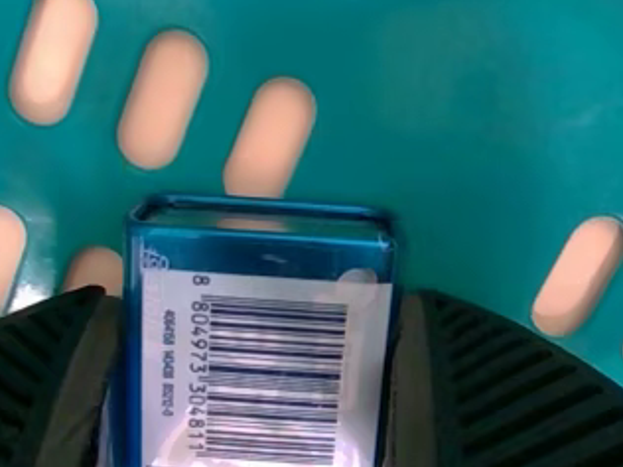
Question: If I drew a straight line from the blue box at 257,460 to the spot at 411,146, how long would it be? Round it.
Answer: About 5 cm.

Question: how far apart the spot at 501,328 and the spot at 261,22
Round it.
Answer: About 6 cm.

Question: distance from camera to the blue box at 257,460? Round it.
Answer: About 12 cm.

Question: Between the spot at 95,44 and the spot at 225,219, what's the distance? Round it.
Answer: About 3 cm.

